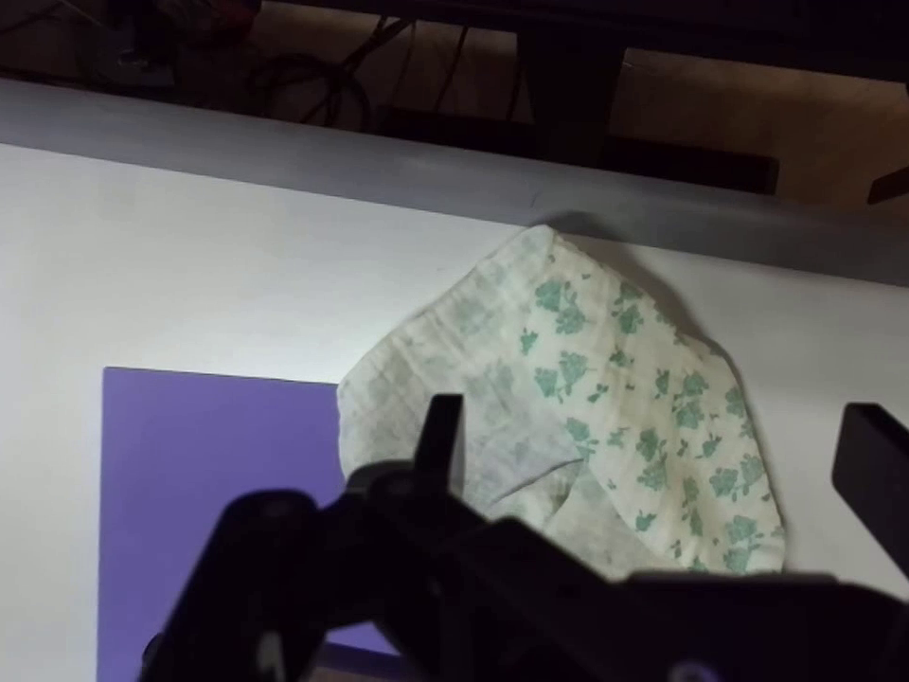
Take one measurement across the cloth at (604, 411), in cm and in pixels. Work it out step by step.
Actual span: about 19.1 cm
Edges: (395, 330), (766, 475)
Apparent span = sqrt((766 - 395)^2 + (475 - 330)^2) = 398 px
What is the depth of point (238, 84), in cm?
100.6
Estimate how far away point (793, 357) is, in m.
0.34
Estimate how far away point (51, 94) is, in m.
0.36
